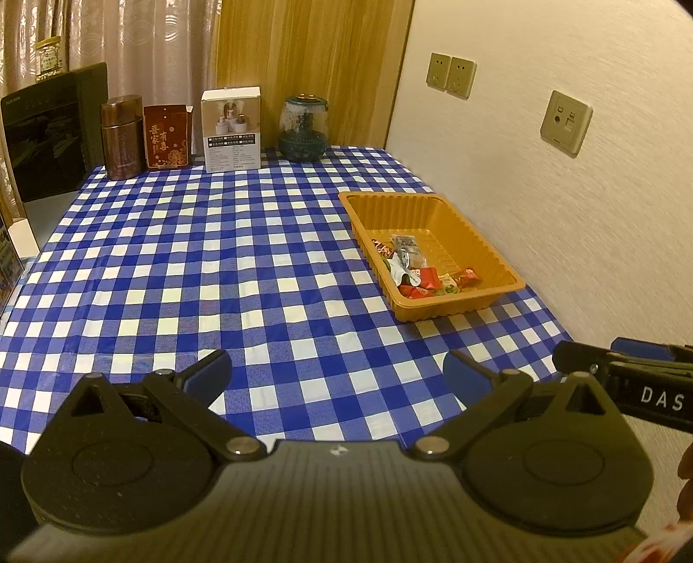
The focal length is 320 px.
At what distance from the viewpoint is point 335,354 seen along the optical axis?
36.2 cm

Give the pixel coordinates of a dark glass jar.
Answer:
[303, 130]

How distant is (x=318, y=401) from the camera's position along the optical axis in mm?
313

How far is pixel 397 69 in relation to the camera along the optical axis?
778 mm

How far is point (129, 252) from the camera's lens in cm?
44.4

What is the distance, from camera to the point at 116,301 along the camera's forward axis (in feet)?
1.20

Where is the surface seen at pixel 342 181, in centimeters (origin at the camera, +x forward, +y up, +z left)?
(72.0, 20.9, -1.1)

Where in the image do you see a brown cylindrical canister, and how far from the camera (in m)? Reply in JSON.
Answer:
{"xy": [122, 137], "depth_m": 0.570}

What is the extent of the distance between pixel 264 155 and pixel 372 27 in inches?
18.21

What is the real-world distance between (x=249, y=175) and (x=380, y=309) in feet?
1.50

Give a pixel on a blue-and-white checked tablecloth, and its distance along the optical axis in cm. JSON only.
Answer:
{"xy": [195, 260], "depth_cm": 45.8}

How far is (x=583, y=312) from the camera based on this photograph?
1.313 feet

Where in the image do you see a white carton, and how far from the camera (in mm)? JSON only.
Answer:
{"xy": [232, 130], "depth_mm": 641}

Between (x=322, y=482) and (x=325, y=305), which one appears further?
(x=325, y=305)

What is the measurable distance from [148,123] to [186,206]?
25.3 cm

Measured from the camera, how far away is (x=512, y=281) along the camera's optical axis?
16.44 inches

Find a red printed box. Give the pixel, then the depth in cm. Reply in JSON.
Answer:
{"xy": [167, 137], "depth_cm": 62.4}

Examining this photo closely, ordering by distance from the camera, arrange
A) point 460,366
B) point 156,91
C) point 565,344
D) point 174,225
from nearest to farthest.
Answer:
point 460,366
point 565,344
point 174,225
point 156,91

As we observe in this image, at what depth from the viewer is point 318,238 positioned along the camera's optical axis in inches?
21.15

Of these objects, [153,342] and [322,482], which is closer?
[322,482]

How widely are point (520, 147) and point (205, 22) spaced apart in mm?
1470

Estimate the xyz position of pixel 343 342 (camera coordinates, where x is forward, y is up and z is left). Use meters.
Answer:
(0.378, -0.082, -0.007)
